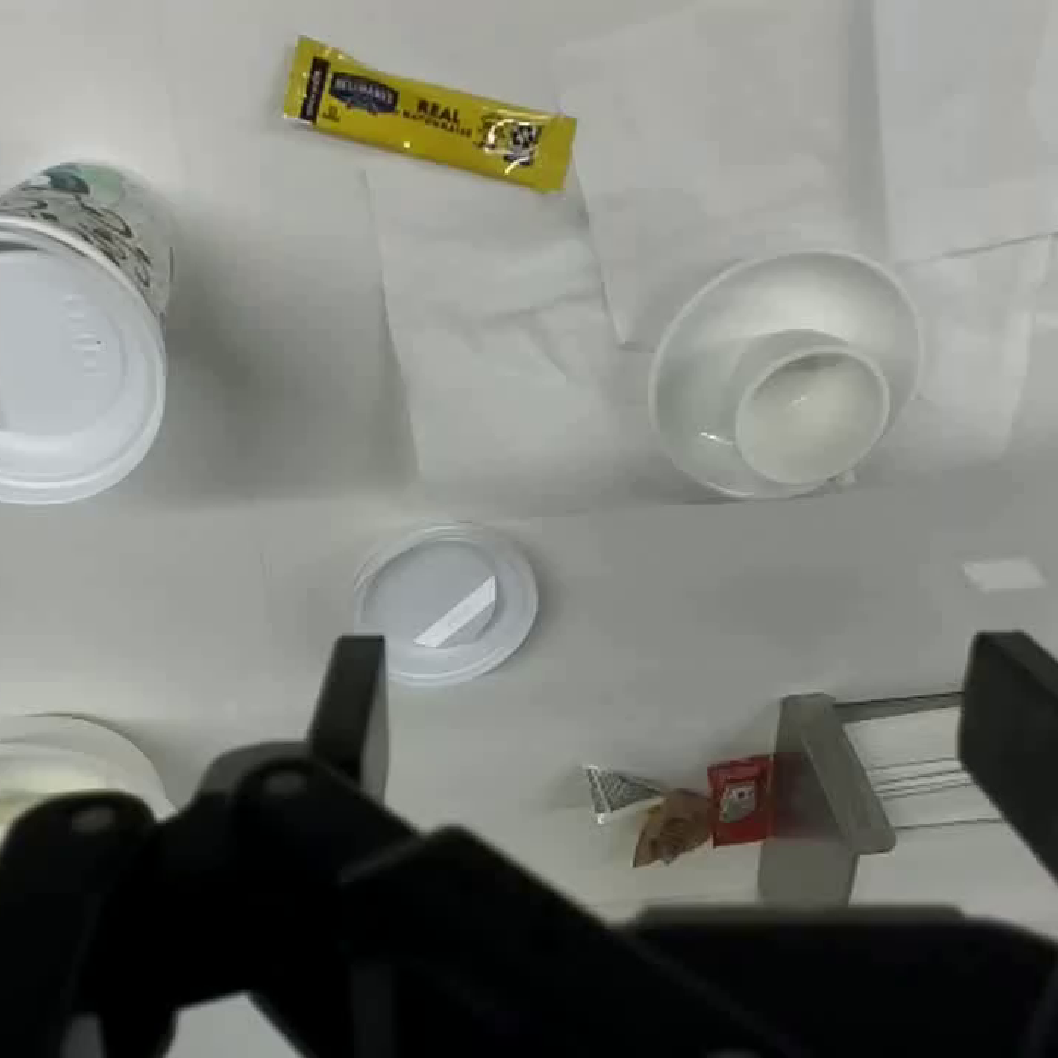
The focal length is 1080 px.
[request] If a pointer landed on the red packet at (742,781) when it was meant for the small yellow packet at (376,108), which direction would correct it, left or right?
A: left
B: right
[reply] A
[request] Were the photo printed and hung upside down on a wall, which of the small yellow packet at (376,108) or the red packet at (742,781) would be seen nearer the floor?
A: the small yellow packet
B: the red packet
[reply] A
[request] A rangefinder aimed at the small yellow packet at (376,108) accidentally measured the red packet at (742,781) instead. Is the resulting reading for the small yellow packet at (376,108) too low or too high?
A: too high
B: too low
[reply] A
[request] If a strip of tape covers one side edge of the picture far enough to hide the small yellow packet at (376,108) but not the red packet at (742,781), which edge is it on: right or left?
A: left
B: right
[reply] A
